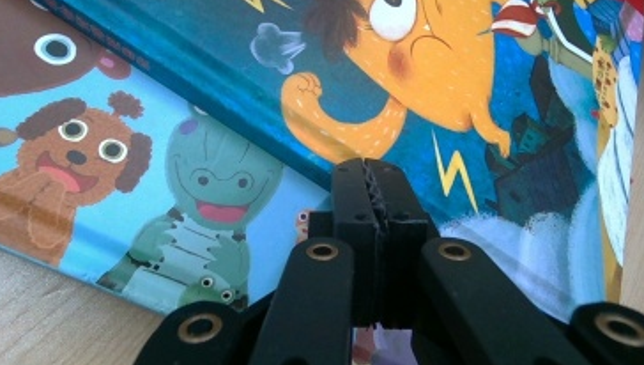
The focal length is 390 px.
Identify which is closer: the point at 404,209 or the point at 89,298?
the point at 404,209

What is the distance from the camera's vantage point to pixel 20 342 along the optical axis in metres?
0.093

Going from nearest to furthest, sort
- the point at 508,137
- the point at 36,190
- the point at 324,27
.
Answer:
the point at 36,190, the point at 324,27, the point at 508,137

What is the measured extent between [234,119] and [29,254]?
55 millimetres

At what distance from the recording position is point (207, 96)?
9.7 cm

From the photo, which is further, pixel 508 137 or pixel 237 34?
pixel 508 137

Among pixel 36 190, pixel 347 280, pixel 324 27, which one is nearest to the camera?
pixel 347 280

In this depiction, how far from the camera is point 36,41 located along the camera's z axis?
0.096 m

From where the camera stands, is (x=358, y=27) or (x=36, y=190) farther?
(x=358, y=27)

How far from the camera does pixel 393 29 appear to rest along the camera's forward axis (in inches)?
5.25

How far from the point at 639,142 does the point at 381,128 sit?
0.653ft

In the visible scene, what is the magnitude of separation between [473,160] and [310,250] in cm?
8.3

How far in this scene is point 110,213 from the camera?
90 millimetres

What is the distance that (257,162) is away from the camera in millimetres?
108

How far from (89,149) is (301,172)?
0.052 m

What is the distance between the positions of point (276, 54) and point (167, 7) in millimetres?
28

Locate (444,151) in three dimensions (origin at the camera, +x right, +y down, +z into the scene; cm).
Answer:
(4.0, -1.0, 12.5)

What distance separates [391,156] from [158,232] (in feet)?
0.216

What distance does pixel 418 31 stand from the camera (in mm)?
141

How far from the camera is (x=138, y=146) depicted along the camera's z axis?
0.097 metres

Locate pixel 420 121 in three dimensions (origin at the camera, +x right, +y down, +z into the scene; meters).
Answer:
(0.032, -0.020, 0.124)

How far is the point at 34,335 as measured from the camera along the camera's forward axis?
0.310ft

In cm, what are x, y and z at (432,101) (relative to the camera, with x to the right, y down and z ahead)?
(3.8, -2.7, 13.1)
